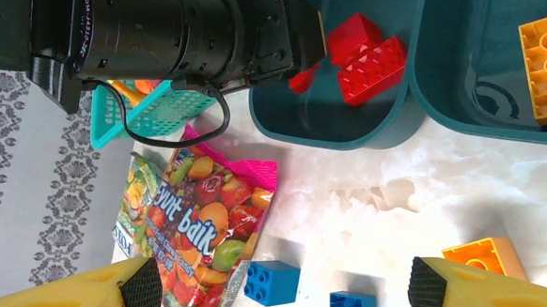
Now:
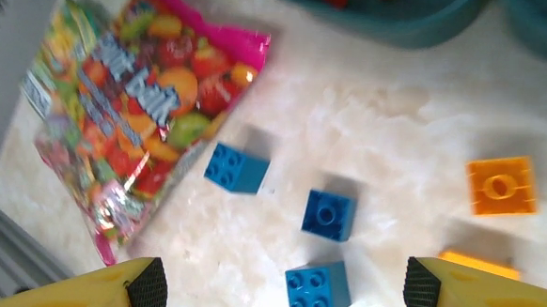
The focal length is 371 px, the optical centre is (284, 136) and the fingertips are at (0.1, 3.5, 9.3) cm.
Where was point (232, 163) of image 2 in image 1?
[262, 280]
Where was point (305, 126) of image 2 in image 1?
[322, 231]
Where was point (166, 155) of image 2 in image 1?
[216, 279]
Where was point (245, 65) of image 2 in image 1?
[262, 189]
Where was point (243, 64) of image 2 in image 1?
[260, 188]
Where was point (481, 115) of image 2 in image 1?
[463, 194]
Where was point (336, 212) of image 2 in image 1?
out of view
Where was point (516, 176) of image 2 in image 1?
[490, 257]
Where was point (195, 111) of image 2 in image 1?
[229, 237]
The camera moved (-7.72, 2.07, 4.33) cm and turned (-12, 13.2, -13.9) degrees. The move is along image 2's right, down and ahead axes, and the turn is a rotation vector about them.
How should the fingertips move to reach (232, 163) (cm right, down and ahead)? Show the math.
Match in image 1: (262, 280)
Lens distortion: small
With the camera's turn undone = (262, 280) rotated by (12, -13.2, 13.9) degrees = (153, 182)
Shift in x = 153 − 232 = -79 px
Pixels from centre = 153 − 284 = -131 px
Depth = (focal length × move right − pixels from centre × move ahead) ÷ shift = (371 × (-7.72) − (-131) × 4.33) ÷ (-79) = (-2864.12 − (-567.23)) ÷ (-79) = -2296.89 ÷ (-79) = 29.1 cm
Right of the camera = (x − centre x) × depth ÷ focal length = (232 − 284) × 29.1 ÷ 371 = -4.1 cm
Down from the camera = (y − centre y) × depth ÷ focal length = (163 − 136) × 29.1 ÷ 371 = 2.1 cm
Offset = (right, down, depth) − fingertips = (-4.1, 2.1, 29.1) − (0.1, 3.5, 9.3) = (-4.2, -1.4, 19.8) cm
Is that point where the fingertips would close? no
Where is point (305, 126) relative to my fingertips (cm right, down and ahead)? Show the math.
Match in image 1: (322, 231)
Lens distortion: small
With the camera's turn undone = (322, 231) rotated by (12, -13.2, 13.9) degrees = (223, 148)
Shift in x = 223 − 305 = -82 px
Pixels from centre = 223 − 284 = -61 px
Depth = (focal length × move right − pixels from centre × move ahead) ÷ shift = (371 × (-7.72) − (-61) × 4.33) ÷ (-82) = (-2864.12 − (-264.13)) ÷ (-82) = -2599.99 ÷ (-82) = 31.7 cm
Right of the camera = (x − centre x) × depth ÷ focal length = (305 − 284) × 31.7 ÷ 371 = 1.8 cm
Down from the camera = (y − centre y) × depth ÷ focal length = (126 − 136) × 31.7 ÷ 371 = -0.9 cm
Offset = (right, down, depth) − fingertips = (1.8, -0.9, 31.7) − (0.1, 3.5, 9.3) = (1.7, -4.4, 22.4) cm
Is that point where the fingertips would close? no
